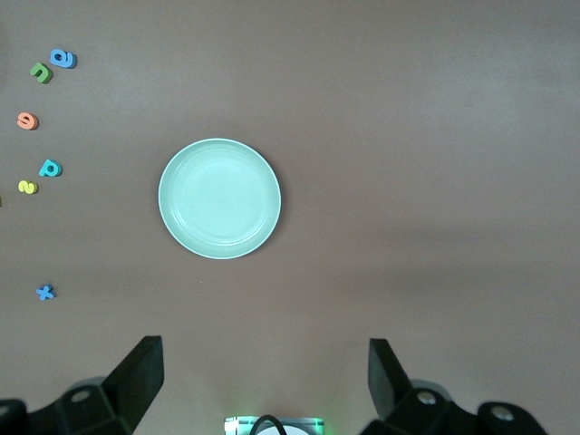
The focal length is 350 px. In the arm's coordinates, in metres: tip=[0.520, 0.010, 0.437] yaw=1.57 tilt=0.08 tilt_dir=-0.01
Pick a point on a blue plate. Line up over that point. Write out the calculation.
Blue plate: at (220, 201)
Going straight down, the gripper lands at: (283, 204)
Error right in the image ≈ -0.105 m
Error up in the image ≈ 0.007 m
Image right, in the arm's axes = (cos(yaw), sin(yaw)) = (cos(1.57), sin(1.57)) = (0.001, 1.000)
Image up, in the arm's axes = (-sin(yaw), cos(yaw)) = (-1.000, 0.001)
Move = error right × image right + error up × image up = -0.105 × (0.001, 1.000) + 0.007 × (-1.000, 0.001) = (-0.007, -0.105) m
New position = tip + move = (0.520, 0.010) + (-0.007, -0.105) = (0.513, -0.095) m
Length of the move = √((-0.007)² + (-0.105)²) = 0.105 m
Lined up before moving (within 0.02 m)? 0.105 ≥ 0.02, so no
